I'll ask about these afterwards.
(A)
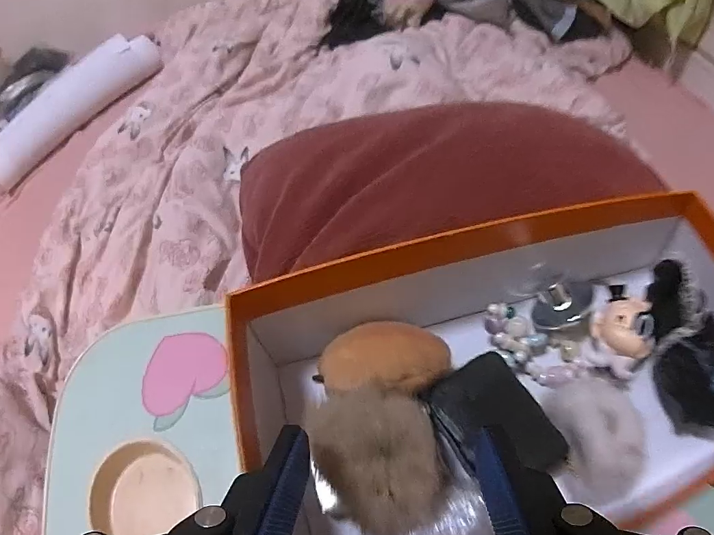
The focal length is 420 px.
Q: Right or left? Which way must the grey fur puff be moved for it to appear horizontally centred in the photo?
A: left
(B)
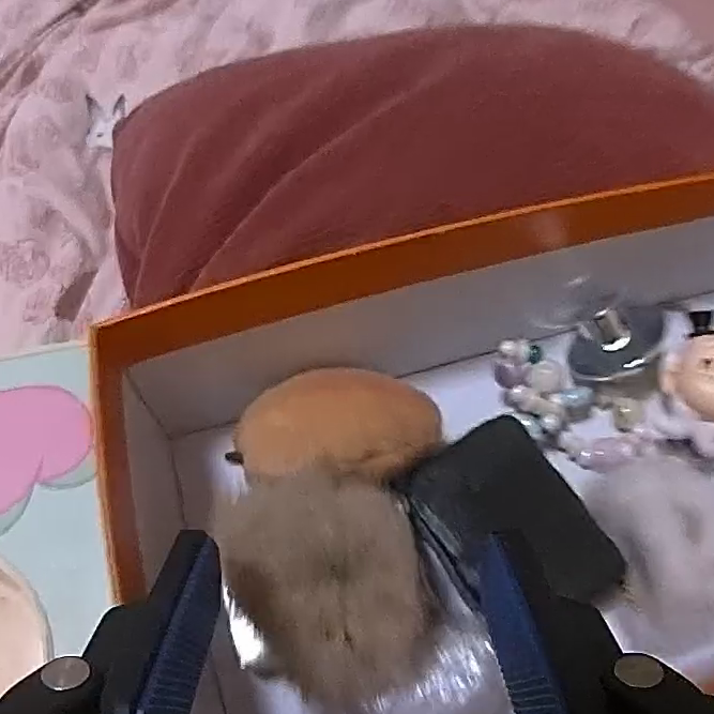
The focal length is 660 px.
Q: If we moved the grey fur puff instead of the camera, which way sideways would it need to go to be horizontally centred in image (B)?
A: left
